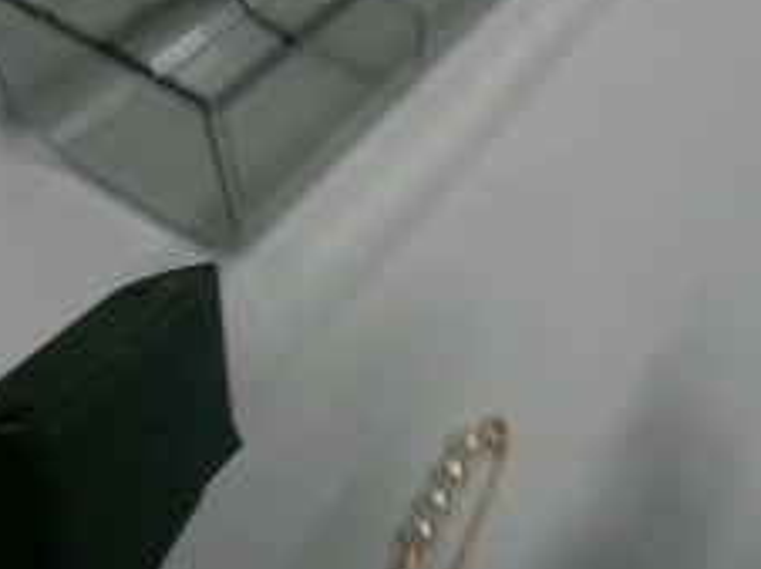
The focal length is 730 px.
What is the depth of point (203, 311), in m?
0.084
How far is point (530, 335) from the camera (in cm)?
14.8
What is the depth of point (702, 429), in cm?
14.1
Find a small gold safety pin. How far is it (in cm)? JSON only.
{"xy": [489, 439], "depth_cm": 13.4}
